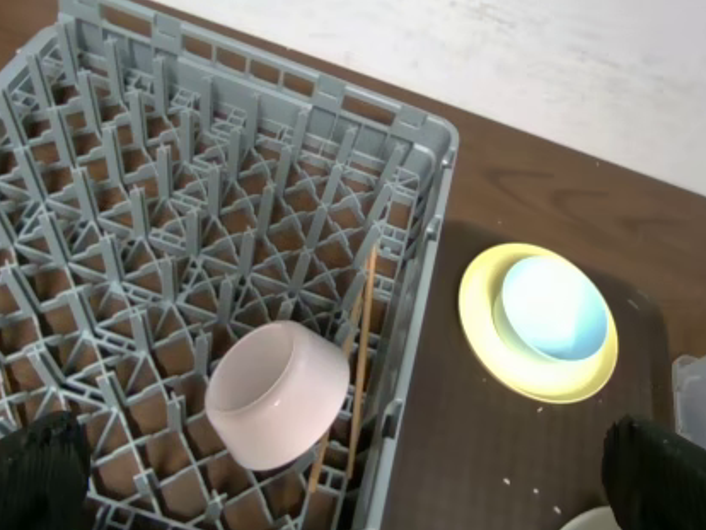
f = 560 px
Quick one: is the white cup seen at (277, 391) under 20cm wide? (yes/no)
Yes.
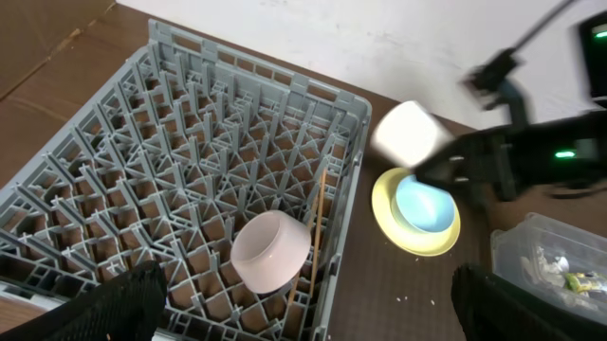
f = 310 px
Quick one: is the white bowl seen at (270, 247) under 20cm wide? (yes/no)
Yes.
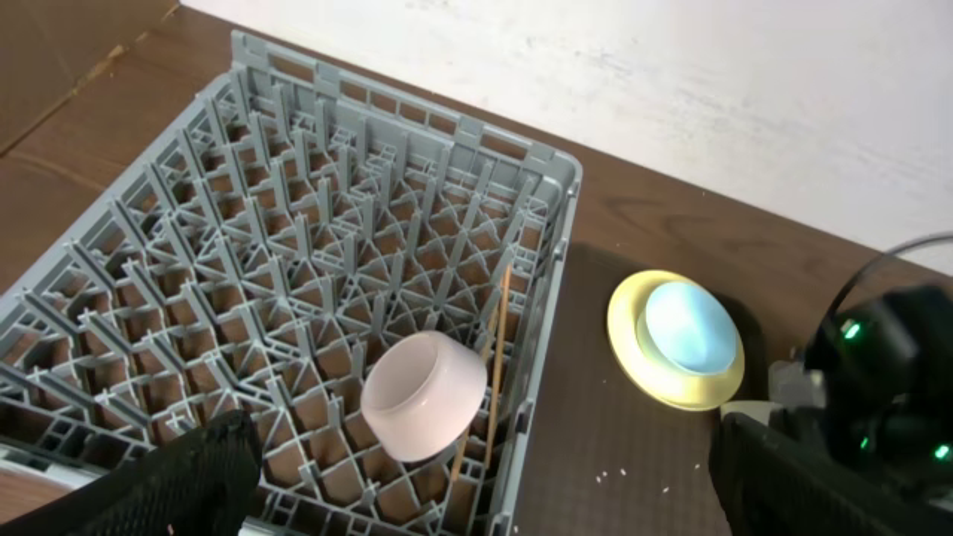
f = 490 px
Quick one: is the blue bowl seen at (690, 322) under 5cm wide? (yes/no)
No.
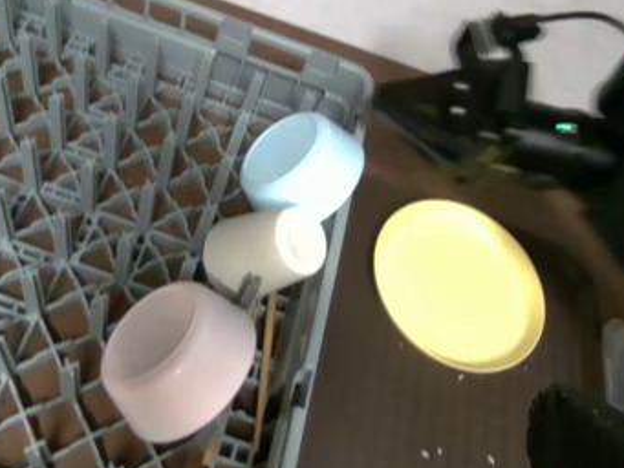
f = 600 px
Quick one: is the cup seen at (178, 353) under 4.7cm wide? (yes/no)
No.
